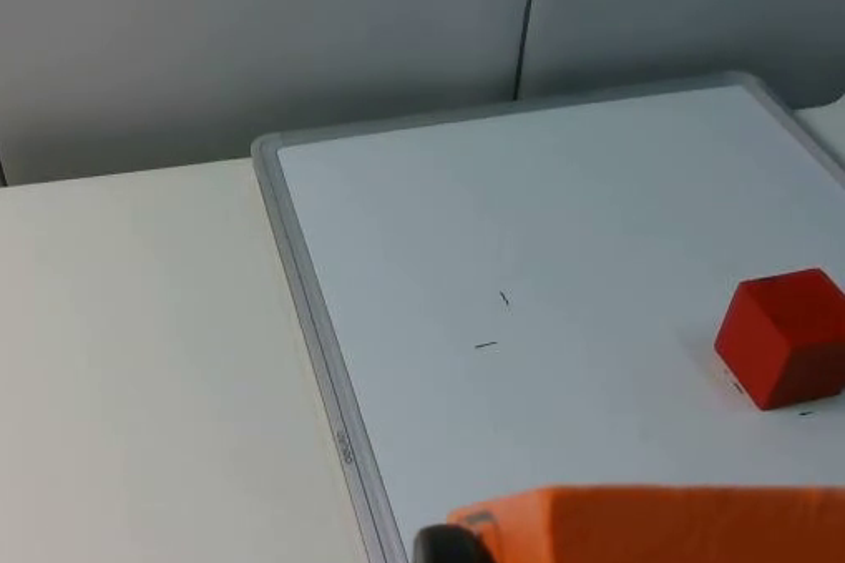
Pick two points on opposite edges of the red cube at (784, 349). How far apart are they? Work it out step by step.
Physical size ≈ 6.8 cm
Edge pixels: (771, 276), (794, 403)
Apparent size = √((794 − 771)² + (403 − 276)²) = 129 px
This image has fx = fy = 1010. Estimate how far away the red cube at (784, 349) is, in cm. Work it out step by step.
Depth = focal length × physical size / apparent size = 1010 × 6.8 / 129 = 53.2 cm
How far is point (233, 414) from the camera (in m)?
0.560
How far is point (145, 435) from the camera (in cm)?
55.0
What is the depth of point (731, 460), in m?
0.523
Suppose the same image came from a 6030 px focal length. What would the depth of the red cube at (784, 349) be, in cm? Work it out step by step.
Depth = focal length × physical size / apparent size = 6030 × 6.8 / 129 = 317.9 cm
